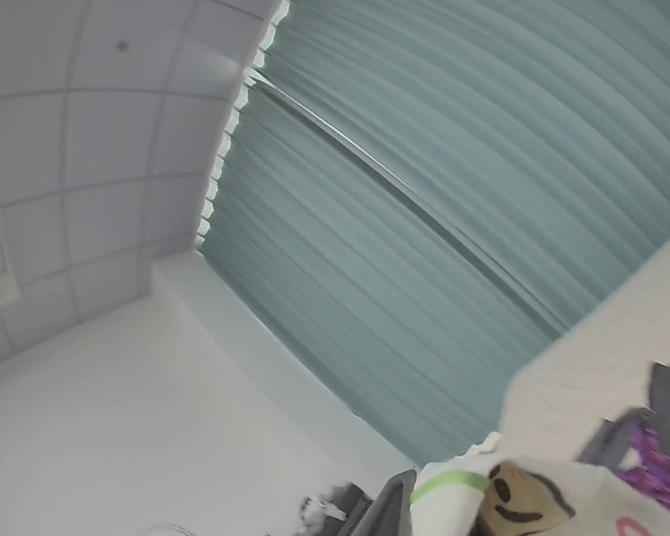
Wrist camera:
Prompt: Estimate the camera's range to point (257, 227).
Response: 2.36 metres.

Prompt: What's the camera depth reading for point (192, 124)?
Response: 2.09 metres.

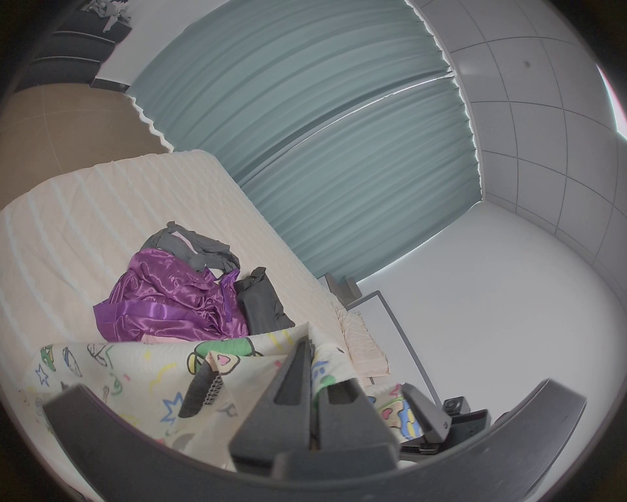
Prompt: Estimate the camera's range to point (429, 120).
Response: 1.19 metres.

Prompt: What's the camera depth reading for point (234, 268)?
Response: 0.52 metres.

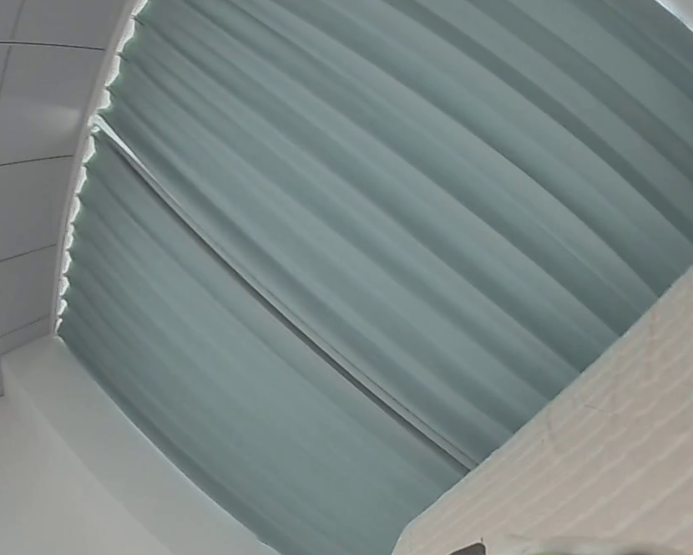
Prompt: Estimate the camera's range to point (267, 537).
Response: 2.48 metres.

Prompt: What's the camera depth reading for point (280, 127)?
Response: 1.71 metres.

